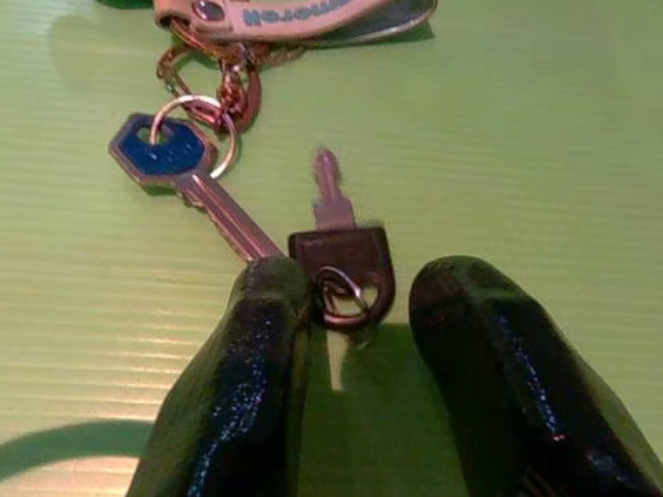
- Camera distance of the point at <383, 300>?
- 4.3 in
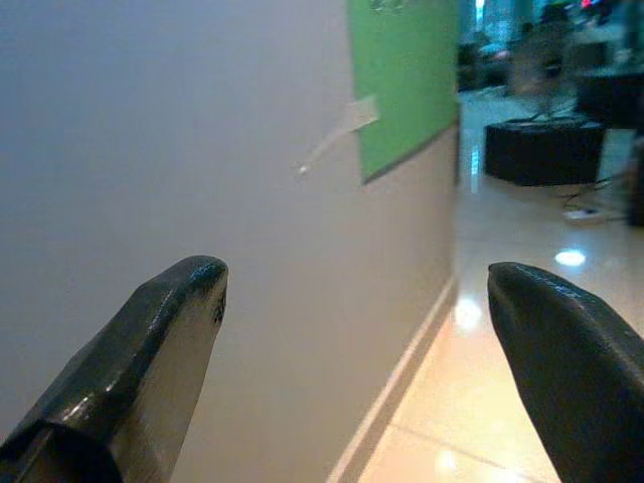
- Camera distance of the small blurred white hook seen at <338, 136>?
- 23.6 in
